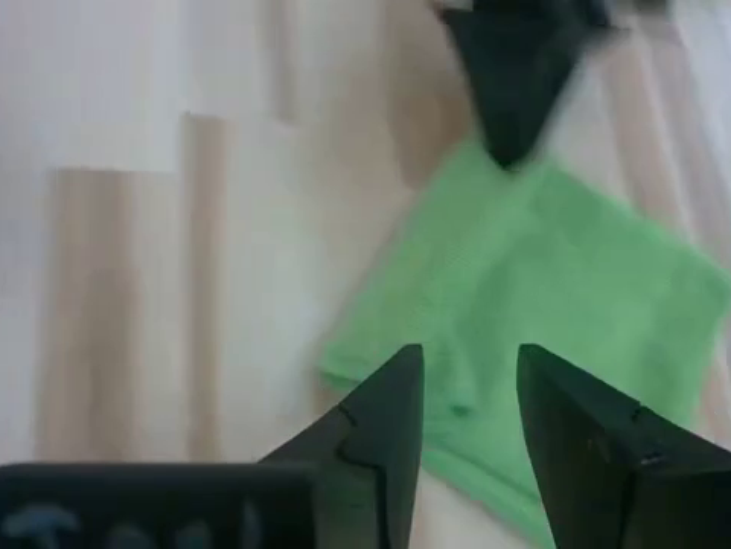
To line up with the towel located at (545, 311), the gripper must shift right.
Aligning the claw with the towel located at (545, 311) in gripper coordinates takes 4.6 cm right and 4.0 cm down.
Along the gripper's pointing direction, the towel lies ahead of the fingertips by 11.3 cm.
